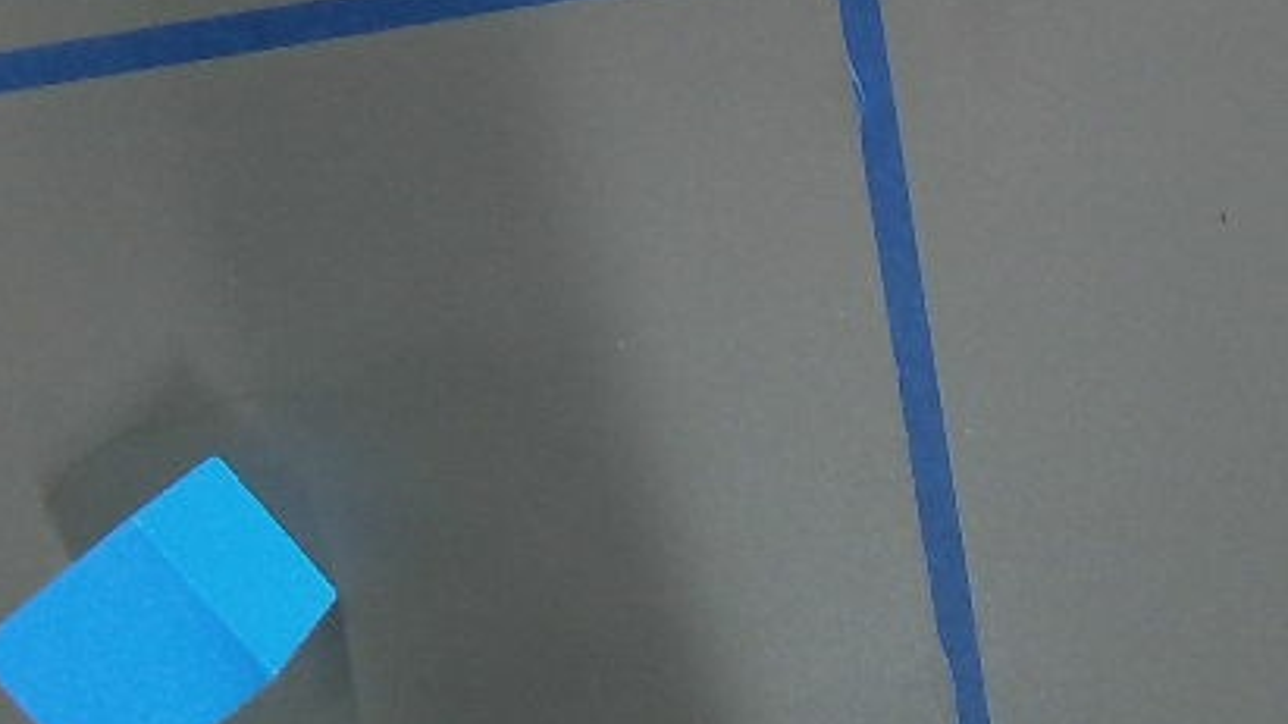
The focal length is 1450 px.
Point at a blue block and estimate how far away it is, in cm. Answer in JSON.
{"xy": [195, 603], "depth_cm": 32.3}
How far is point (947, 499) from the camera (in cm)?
37.4
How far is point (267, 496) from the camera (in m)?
0.374
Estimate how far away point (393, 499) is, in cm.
37.4
